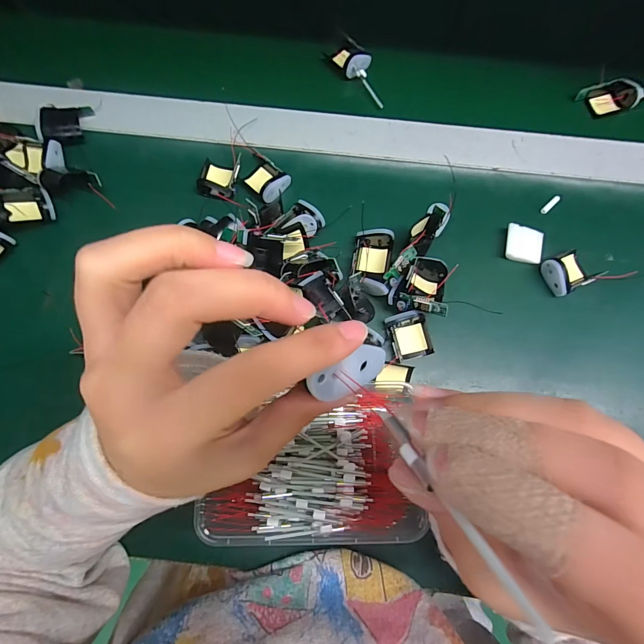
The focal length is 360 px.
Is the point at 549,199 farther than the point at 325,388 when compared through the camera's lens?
Yes

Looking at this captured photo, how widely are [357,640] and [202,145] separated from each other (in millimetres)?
451

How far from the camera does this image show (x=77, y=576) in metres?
0.235

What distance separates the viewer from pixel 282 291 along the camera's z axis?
11.1 cm

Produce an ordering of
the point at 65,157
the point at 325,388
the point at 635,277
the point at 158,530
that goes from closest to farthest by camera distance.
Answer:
the point at 325,388
the point at 158,530
the point at 635,277
the point at 65,157

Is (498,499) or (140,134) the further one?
(140,134)

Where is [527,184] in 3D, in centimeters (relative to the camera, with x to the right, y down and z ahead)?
(21.3, -14.2, 37.6)

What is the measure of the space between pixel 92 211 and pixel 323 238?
9.41 inches

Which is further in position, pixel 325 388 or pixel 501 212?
pixel 501 212

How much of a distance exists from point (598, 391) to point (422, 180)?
0.858 feet

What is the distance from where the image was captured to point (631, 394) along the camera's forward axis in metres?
0.328

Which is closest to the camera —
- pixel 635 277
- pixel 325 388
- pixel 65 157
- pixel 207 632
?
pixel 325 388

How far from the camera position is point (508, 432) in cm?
8.5

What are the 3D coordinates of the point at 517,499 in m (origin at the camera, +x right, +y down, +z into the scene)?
(0.039, 0.036, 0.072)

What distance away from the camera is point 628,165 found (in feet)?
1.282

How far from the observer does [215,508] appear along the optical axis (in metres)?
0.261

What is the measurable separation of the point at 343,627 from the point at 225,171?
15.96 inches

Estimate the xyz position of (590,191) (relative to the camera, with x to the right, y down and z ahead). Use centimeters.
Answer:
(27.6, -13.4, 37.3)

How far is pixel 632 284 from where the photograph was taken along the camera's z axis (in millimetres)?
347

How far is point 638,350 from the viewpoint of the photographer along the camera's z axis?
13.28 inches

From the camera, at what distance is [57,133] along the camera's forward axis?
36.9 centimetres

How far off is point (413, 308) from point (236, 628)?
0.264m

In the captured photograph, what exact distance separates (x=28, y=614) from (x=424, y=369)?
31.5cm
